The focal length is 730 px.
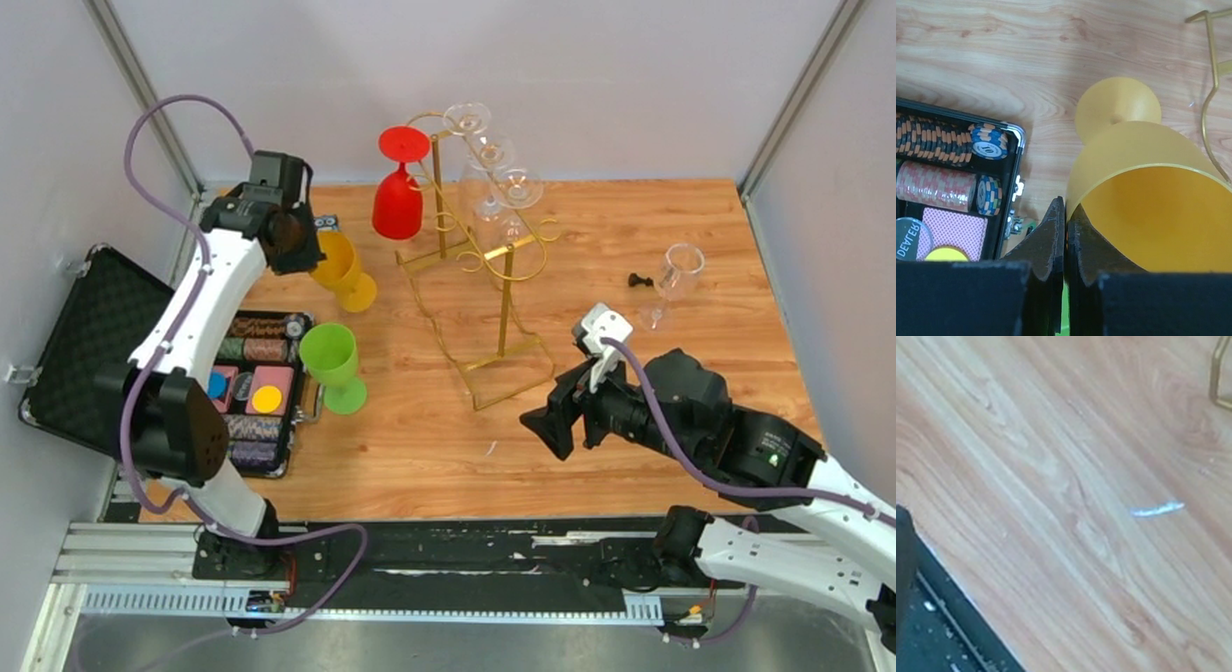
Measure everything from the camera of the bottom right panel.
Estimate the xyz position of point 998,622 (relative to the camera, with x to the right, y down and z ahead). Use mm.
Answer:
(-35, 64, 412)

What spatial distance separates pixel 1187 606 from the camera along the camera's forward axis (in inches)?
15.48

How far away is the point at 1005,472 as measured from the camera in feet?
1.409

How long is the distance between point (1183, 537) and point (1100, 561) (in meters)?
0.048

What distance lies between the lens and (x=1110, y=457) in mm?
419

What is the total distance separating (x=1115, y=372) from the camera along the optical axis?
428mm

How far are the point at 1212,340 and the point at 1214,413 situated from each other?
0.046m

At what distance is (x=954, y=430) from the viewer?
442 mm

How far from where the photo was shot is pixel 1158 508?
0.407 metres

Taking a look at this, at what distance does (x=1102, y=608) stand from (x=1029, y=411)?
0.405 feet

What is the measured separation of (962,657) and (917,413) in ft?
0.486

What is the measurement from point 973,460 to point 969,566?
0.203 ft

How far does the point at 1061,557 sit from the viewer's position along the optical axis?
0.413 m

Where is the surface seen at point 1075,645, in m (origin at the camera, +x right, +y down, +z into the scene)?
(0.007, 0.075, 0.401)

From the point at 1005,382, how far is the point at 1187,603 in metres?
0.169

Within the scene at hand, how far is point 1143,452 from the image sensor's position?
1.363 ft

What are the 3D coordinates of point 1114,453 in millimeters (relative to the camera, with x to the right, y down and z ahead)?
(29, -29, 419)

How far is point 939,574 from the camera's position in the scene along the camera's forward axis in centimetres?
42.5
